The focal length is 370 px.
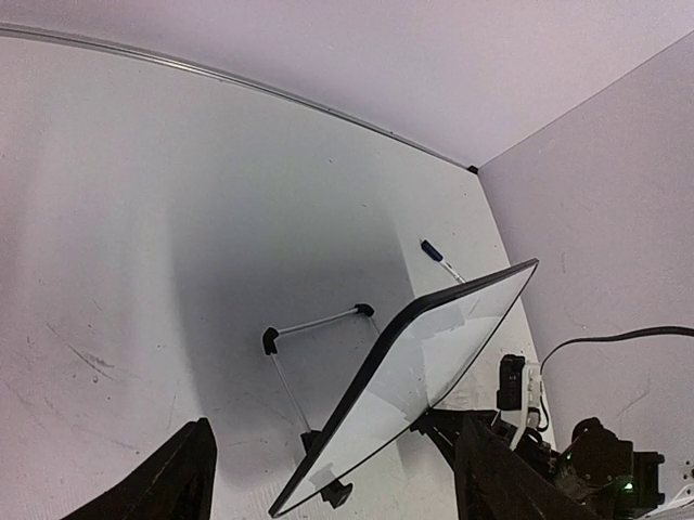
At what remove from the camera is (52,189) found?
26.1cm

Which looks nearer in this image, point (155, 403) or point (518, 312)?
point (155, 403)

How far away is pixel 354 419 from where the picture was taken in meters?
0.18

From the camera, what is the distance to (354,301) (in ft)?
1.41

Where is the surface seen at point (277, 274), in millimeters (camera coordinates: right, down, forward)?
(-63, 22, 380)

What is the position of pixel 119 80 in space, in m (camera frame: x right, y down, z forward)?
(-0.252, -0.200, 0.344)

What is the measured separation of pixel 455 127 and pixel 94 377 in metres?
0.73

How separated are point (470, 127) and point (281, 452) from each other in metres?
0.68

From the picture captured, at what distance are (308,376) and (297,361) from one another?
19mm

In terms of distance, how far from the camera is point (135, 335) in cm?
26.7

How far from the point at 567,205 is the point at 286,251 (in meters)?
0.64

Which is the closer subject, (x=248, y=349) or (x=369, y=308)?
(x=248, y=349)

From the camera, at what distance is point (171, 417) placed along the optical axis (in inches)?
10.16

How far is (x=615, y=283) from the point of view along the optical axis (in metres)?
0.59

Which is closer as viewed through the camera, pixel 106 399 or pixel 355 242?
pixel 106 399

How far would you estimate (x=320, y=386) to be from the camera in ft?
1.17

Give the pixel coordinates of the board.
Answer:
(434, 347)

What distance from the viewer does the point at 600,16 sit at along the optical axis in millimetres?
430
